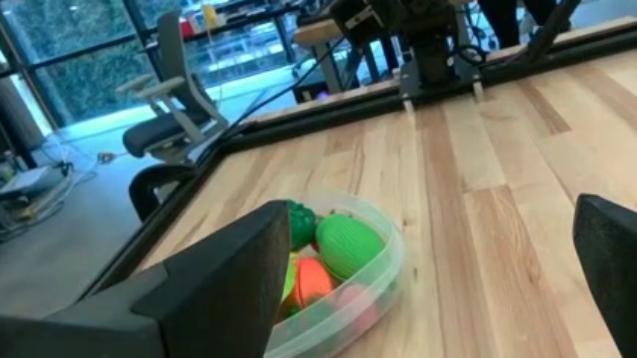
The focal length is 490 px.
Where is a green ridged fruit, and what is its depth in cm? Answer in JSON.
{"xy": [351, 243], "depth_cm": 36.9}
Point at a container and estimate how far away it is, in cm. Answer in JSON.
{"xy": [320, 331], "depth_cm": 29.9}
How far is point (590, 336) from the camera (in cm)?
28.9
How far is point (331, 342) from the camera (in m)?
0.303
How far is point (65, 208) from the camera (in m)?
3.643
